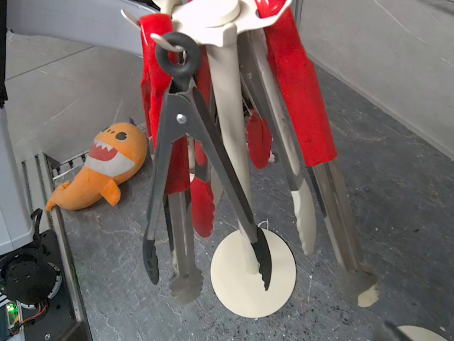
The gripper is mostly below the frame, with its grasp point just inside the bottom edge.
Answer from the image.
Measured sideways from the fingers, the position of the cream utensil rack seen at [215, 14] is 12 mm to the left.
From the viewpoint of this photo, the cream utensil rack seen at [215, 14] is 165 mm away.
